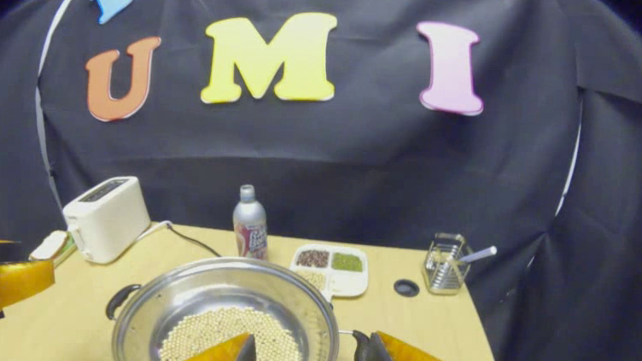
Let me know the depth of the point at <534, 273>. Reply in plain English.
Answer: The point at <534, 273> sits 64.6cm from the camera.
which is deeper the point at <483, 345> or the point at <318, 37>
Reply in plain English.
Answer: Of the point at <483, 345> and the point at <318, 37>, the one with the larger depth is the point at <318, 37>.
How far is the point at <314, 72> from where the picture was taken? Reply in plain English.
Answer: The camera is separated from the point at <314, 72> by 64.6cm.
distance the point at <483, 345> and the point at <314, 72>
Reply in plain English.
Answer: The point at <314, 72> lies at a distance from the point at <483, 345> of about 75.5cm.
